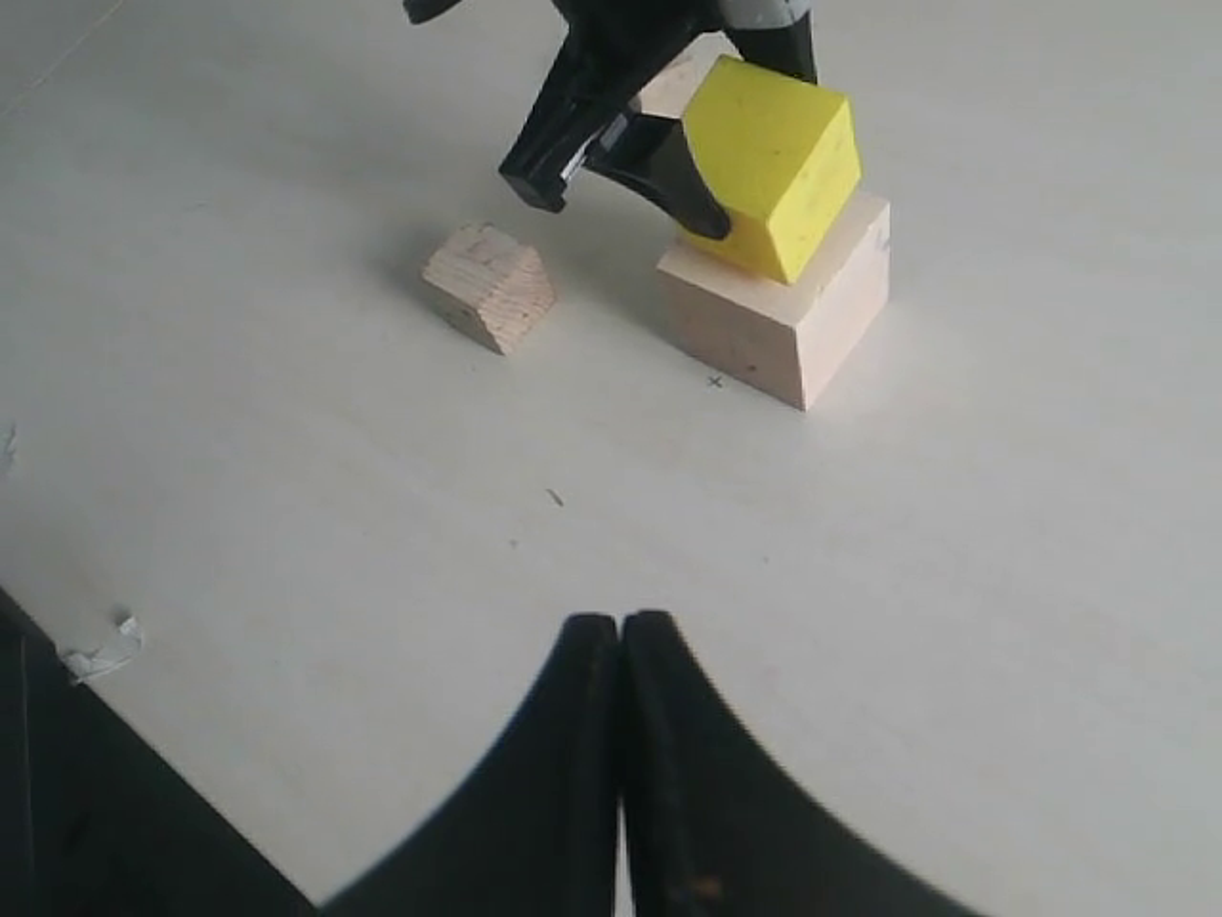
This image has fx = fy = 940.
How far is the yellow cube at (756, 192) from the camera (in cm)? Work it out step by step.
Physical size ≈ 7.9 cm
Endpoints: (733, 262), (794, 79)
Apparent size = √((794 − 733)² + (262 − 79)²) = 193 px
Distance = focal length × physical size ÷ apparent size = 940 × 7.9 ÷ 193 = 38.5 cm
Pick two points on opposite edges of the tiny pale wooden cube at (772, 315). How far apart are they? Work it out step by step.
Physical size ≈ 11.2 cm
Endpoints: (678, 340), (888, 285)
Apparent size = √((888 − 678)² + (340 − 285)²) = 217 px
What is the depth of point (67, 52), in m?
0.819
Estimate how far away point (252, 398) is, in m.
0.579
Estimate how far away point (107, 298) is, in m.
0.653
